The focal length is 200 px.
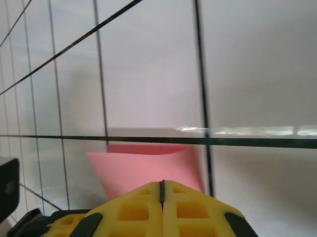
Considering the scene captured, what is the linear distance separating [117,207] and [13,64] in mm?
422

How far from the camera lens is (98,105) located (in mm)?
181

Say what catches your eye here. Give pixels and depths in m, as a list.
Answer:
- paper (148, 165): 0.142 m

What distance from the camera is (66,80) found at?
22.3 cm

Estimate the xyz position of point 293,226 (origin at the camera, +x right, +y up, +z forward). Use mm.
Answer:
(60, -46, 85)

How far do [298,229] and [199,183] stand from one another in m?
0.049

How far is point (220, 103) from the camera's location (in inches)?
4.06

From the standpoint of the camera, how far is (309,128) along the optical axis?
7.9 centimetres

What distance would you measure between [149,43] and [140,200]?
0.103 m

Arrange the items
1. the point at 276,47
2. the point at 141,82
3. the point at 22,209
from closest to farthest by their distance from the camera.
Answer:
the point at 276,47 → the point at 141,82 → the point at 22,209

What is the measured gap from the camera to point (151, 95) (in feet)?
0.447

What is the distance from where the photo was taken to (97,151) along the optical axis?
0.188m

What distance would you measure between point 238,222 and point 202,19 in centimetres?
9.9

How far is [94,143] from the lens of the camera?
19.2cm

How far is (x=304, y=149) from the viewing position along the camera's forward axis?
8.1 centimetres

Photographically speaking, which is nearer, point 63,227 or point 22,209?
point 63,227

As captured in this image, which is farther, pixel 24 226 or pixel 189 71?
pixel 24 226

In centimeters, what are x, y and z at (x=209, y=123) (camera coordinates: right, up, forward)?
(2.8, -0.1, 10.8)
